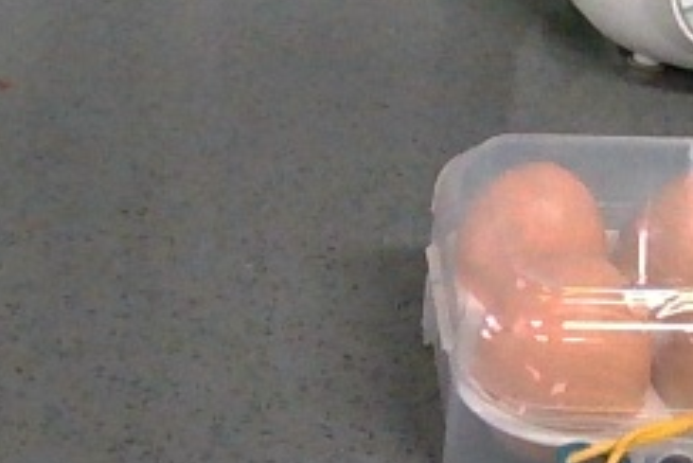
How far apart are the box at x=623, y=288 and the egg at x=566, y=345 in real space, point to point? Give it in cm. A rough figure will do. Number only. 2
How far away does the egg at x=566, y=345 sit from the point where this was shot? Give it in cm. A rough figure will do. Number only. 25
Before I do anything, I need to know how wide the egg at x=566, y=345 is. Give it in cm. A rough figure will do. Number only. 4
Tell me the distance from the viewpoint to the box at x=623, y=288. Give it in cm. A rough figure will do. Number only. 26
